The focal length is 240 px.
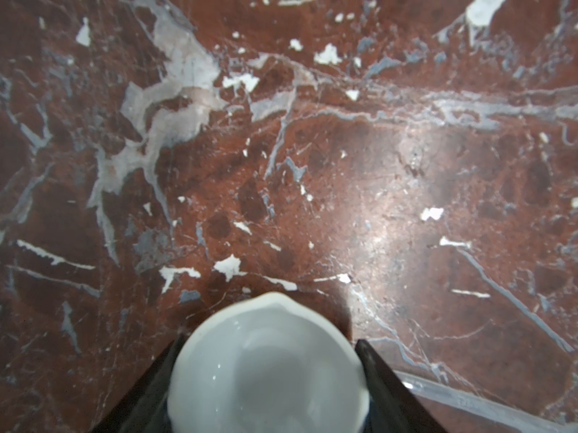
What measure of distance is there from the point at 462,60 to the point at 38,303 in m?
0.187

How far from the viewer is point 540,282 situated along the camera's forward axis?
10.6cm

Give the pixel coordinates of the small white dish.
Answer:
(267, 378)

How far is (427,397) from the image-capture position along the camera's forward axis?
110mm

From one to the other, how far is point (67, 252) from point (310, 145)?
0.105 m

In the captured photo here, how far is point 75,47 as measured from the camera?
81 mm

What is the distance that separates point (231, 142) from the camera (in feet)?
0.295

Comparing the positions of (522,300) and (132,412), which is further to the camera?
(522,300)

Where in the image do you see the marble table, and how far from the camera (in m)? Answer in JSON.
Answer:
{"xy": [413, 169], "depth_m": 0.096}

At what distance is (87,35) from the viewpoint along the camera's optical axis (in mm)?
81

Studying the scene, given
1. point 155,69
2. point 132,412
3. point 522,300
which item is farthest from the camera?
point 522,300

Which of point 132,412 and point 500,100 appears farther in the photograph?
point 500,100

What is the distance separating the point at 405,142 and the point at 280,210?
0.052 metres

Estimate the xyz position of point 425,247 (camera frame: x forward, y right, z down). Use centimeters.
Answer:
(10.1, 5.3, 1.2)

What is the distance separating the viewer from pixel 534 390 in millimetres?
113

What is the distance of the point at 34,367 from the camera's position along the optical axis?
97mm

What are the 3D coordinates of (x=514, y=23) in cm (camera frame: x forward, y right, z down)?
(9.1, 7.8, -6.3)

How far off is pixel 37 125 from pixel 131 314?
0.077m

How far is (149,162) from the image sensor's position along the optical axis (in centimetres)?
8.9
